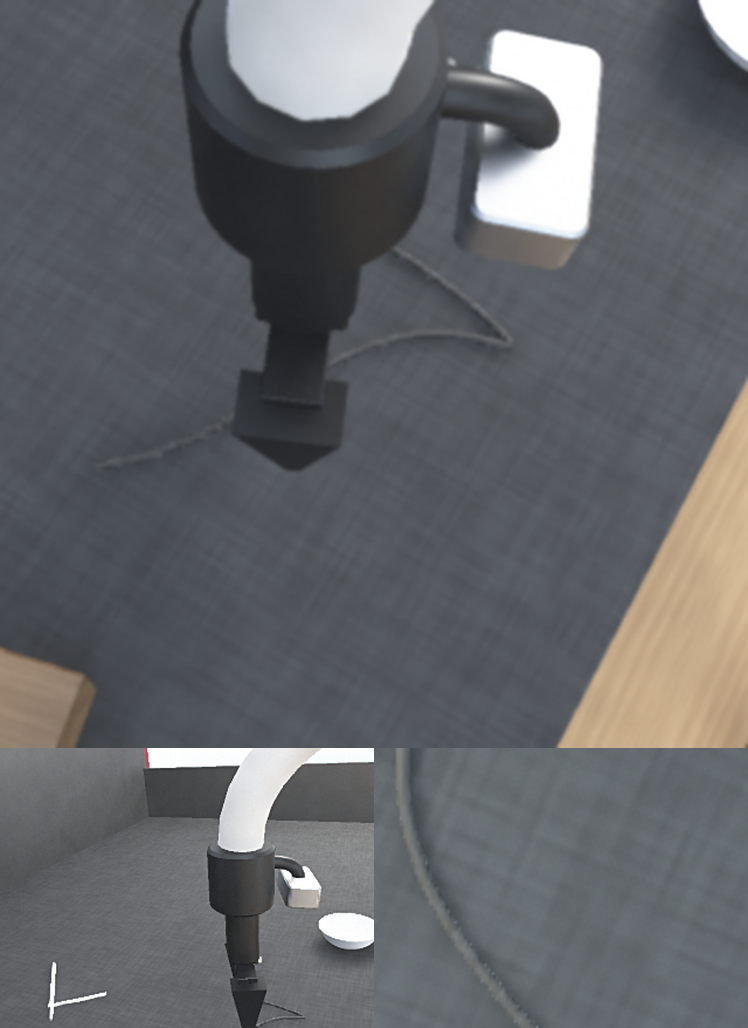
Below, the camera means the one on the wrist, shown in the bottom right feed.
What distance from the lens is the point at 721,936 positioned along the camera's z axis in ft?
0.635

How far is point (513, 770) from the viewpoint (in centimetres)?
18.4

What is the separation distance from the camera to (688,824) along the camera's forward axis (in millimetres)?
189

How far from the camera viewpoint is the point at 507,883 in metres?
0.188

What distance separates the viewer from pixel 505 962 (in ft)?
0.628

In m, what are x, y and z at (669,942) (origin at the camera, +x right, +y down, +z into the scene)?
(0.028, 0.014, 0.193)

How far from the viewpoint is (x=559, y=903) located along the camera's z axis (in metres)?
0.190

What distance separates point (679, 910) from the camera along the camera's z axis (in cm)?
19.2

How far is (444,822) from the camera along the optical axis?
7.28 inches

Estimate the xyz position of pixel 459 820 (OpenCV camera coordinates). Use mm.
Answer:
(-26, -17, 185)

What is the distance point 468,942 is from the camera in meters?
0.188

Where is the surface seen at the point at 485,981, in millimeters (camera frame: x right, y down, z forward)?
(-19, 24, 188)
